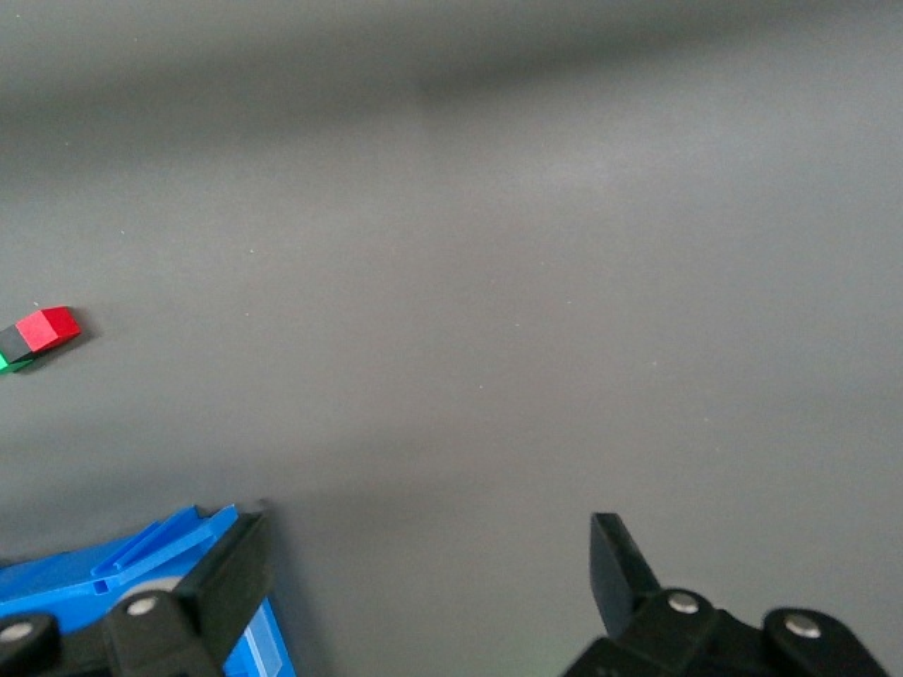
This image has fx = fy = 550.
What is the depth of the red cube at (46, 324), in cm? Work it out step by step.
Real span ≈ 4.0 cm
Edges: (39, 310), (56, 344)
Span in pixels = √((56 - 39)² + (344 - 310)²) = 38 px
Depth = focal length · real span / span in pixels = 550 · 4.0 / 38 = 57.9 cm
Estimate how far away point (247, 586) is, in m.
0.136
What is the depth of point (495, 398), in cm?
60.5
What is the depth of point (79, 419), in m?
0.635
